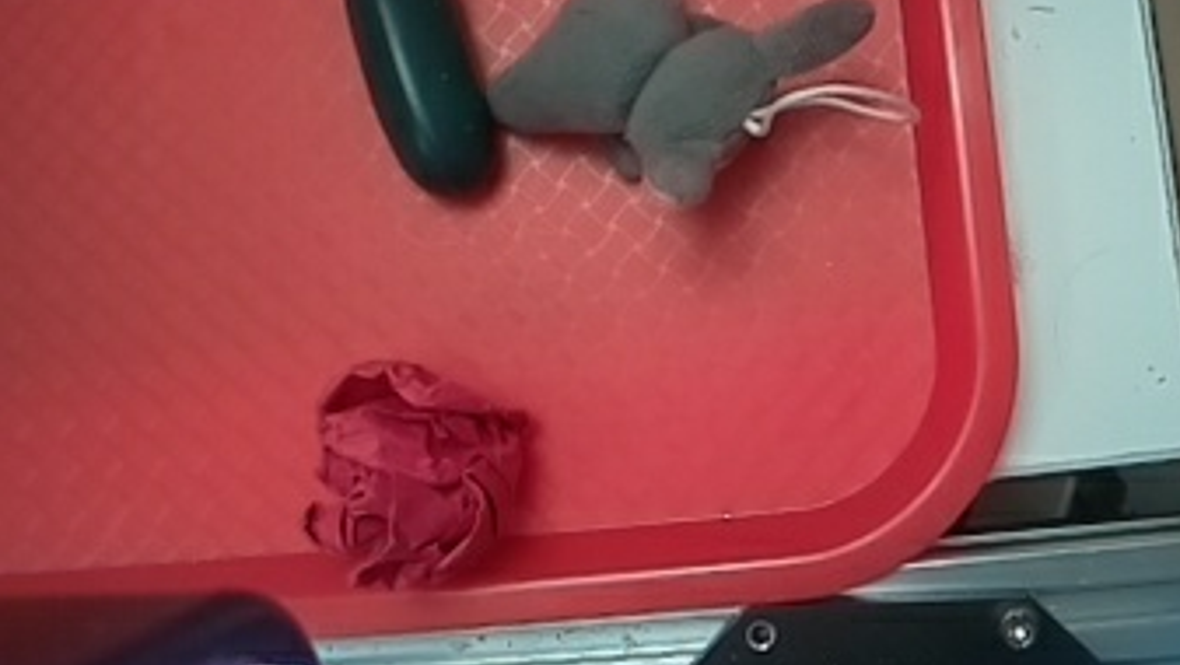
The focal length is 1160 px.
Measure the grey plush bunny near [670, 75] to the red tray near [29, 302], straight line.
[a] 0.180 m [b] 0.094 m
[a] 0.180 m
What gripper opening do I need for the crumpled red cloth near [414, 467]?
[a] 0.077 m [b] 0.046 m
[b] 0.046 m
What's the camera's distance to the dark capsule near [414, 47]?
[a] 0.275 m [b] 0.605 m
[a] 0.275 m
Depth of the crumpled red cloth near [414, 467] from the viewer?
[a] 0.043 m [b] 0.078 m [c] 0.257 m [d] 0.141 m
[c] 0.257 m
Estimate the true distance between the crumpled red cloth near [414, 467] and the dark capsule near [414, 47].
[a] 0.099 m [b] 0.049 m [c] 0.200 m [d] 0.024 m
[a] 0.099 m
